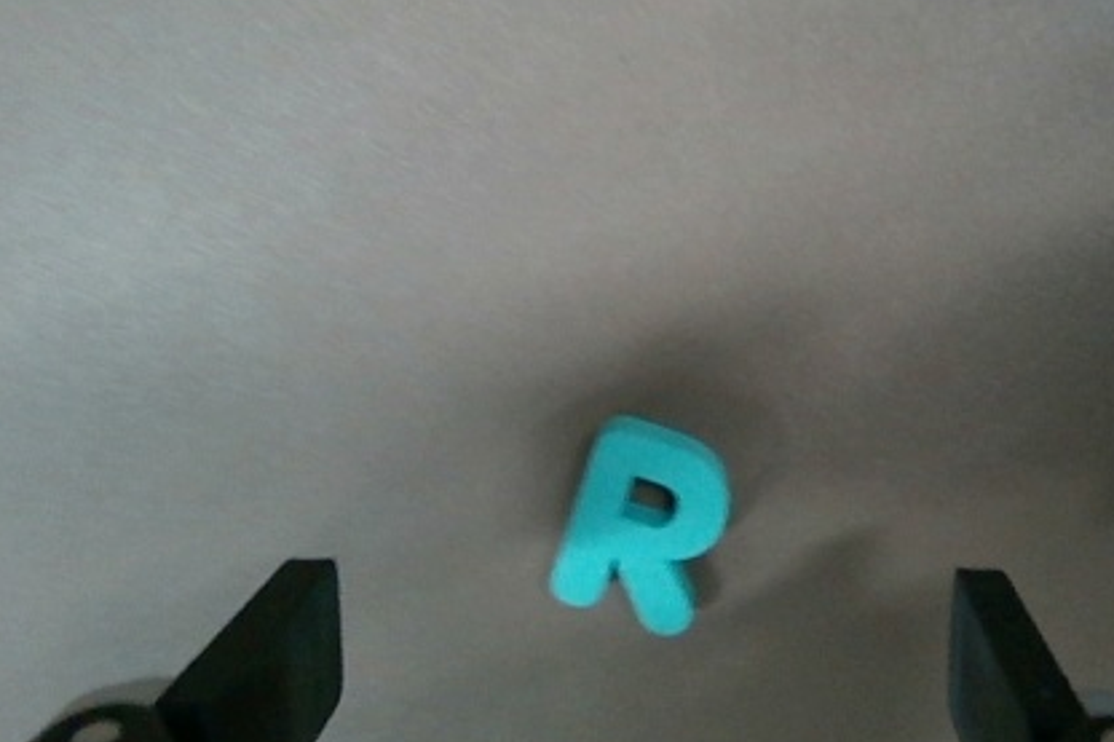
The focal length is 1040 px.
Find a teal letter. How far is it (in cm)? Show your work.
Pixel: (625, 537)
Endpoints: (626, 587), (678, 432)
Apparent span = sqrt((678 - 626)^2 + (587 - 432)^2) = 163 px
Actual span ≈ 2.9 cm
Depth = focal length * actual span / apparent span = 1040 * 2.9 / 163 = 18.5 cm
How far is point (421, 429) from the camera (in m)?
0.184
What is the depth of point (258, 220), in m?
0.179
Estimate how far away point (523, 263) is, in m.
0.179
